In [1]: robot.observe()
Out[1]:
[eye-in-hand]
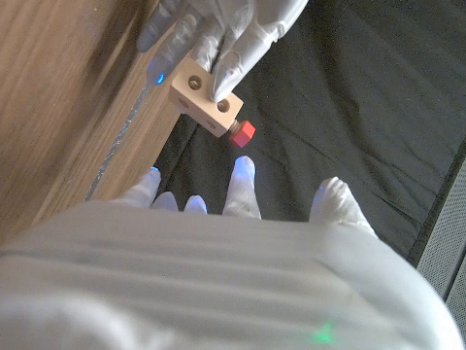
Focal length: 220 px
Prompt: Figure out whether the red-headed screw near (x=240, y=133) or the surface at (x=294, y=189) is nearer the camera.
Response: The red-headed screw near (x=240, y=133).

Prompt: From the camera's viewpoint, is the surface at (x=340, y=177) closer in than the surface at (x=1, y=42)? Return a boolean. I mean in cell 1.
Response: False

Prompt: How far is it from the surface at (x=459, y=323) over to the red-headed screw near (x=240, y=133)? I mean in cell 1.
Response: Approximately 172.8 centimetres.

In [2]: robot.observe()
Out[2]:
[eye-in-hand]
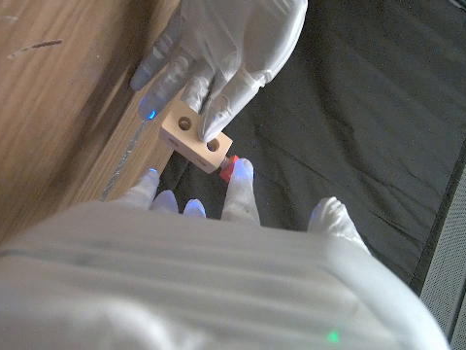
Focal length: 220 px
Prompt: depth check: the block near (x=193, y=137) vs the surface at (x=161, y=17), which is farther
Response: The surface at (x=161, y=17).

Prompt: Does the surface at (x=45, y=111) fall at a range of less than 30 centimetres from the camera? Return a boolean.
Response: True

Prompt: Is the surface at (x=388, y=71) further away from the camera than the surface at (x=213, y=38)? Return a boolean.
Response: True

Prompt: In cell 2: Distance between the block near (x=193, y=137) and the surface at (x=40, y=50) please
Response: Approximately 11.8 centimetres.

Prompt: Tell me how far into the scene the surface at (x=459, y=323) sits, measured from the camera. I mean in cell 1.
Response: Approximately 121.0 centimetres.

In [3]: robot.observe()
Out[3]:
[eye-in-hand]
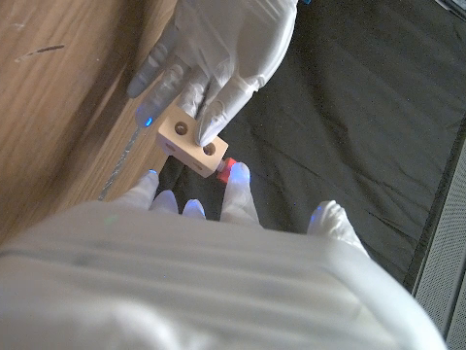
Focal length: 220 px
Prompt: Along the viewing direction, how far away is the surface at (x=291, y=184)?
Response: Approximately 66.4 centimetres.

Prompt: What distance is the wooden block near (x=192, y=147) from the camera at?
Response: Approximately 19.4 centimetres.

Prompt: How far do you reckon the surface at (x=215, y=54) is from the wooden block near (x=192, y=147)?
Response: Approximately 8.4 centimetres.

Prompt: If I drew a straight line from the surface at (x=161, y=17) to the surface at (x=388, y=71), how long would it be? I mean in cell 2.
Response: Approximately 78.0 centimetres.

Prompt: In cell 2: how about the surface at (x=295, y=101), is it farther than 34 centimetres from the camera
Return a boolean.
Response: True

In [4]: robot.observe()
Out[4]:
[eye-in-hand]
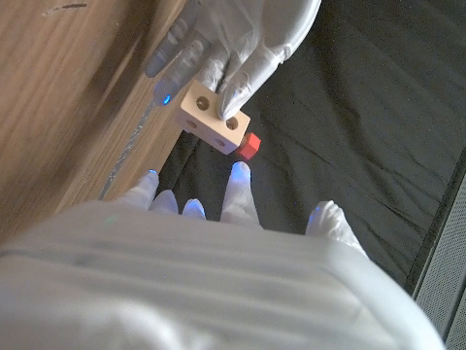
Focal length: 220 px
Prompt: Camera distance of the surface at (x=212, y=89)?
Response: Approximately 19.6 centimetres.

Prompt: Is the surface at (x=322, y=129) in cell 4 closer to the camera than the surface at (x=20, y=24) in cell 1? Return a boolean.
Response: False

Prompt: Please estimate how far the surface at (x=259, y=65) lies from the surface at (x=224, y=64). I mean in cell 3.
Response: Approximately 3.7 centimetres.

